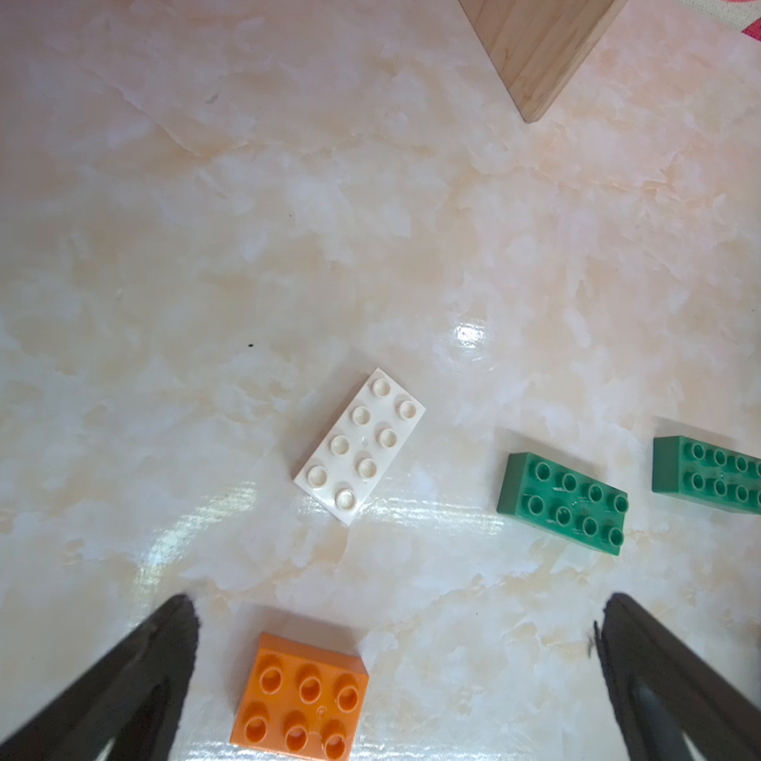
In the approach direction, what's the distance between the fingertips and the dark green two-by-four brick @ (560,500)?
~10.8 centimeters.
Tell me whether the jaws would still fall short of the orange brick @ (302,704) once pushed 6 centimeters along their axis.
No.
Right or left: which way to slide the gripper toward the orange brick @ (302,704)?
Left.
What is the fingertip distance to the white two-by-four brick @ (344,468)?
~10.4 centimeters.
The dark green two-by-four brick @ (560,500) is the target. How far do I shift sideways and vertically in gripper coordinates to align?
Right 8.2 centimeters / down 6.8 centimeters.
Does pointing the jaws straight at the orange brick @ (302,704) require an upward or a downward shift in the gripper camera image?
Down.
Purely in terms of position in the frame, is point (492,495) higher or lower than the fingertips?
Higher.
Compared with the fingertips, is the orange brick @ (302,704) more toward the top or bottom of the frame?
Bottom.
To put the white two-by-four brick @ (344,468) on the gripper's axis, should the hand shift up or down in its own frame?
Down.
